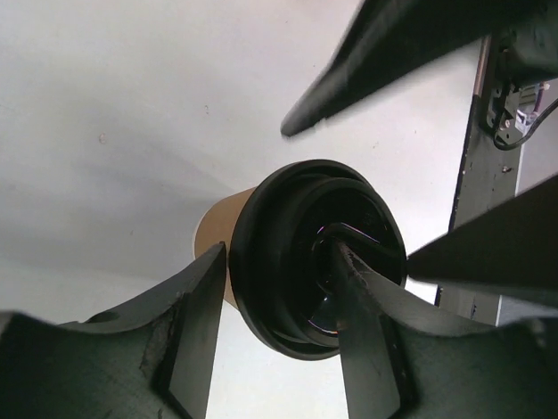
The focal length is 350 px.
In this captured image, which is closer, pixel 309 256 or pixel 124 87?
pixel 309 256

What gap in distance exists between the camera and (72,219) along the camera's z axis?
179mm

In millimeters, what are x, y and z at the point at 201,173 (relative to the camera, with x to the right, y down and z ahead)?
(-49, -23, 219)

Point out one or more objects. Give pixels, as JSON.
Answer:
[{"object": "cup", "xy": [215, 229]}]

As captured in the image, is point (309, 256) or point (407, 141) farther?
point (407, 141)

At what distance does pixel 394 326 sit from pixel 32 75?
0.651ft

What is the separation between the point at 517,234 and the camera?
4.57 inches

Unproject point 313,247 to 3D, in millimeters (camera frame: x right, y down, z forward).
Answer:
(13, 14, 130)

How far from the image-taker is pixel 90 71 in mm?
185

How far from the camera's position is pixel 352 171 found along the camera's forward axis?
6.11 inches

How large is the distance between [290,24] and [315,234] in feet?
0.644

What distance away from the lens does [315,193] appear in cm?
13.1

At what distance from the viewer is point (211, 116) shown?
0.223 metres

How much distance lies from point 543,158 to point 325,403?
0.484m

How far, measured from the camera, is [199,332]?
0.340 ft

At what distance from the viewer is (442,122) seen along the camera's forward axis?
370 millimetres

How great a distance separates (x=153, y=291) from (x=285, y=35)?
0.226 meters
